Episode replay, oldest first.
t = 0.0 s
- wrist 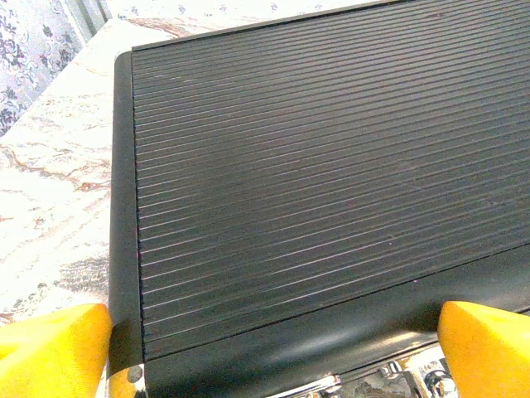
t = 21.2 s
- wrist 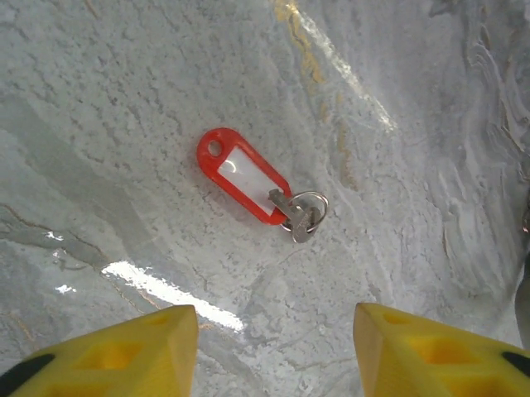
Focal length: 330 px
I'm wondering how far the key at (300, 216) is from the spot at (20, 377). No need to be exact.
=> 4 inches
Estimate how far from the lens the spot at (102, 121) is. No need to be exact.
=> 4 inches
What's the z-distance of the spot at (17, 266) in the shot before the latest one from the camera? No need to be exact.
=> 7 inches
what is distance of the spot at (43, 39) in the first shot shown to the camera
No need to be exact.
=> 14 inches
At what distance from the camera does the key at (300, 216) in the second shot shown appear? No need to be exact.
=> 6 inches
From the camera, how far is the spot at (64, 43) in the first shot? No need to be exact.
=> 15 inches
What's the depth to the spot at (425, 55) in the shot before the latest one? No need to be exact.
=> 7 inches
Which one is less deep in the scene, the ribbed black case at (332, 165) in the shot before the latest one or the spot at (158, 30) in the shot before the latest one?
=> The ribbed black case at (332, 165) in the shot before the latest one
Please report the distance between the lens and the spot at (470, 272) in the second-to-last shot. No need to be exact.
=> 4 inches
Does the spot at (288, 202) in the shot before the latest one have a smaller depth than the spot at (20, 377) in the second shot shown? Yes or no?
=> No
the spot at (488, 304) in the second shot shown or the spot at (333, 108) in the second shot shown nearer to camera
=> The spot at (333, 108) in the second shot shown
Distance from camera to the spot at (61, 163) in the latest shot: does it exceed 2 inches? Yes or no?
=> Yes
